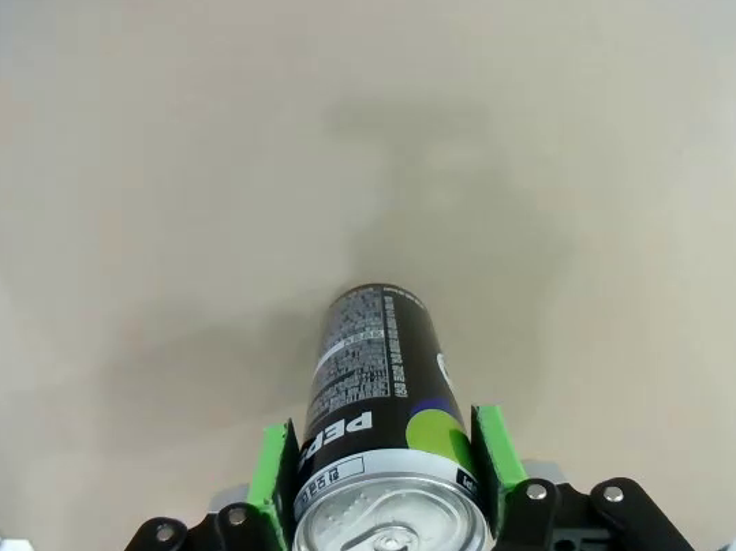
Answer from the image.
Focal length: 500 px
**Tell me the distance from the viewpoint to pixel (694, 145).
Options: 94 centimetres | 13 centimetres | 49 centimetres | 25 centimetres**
25 centimetres

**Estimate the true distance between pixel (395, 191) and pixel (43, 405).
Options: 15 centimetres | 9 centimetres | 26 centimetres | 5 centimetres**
26 centimetres

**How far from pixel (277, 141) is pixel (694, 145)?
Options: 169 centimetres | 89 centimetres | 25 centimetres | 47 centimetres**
25 centimetres

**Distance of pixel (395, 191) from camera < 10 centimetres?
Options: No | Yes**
No

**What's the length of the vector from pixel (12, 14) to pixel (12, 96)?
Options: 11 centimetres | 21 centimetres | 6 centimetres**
6 centimetres

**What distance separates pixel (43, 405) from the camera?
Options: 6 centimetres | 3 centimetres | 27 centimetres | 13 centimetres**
27 centimetres

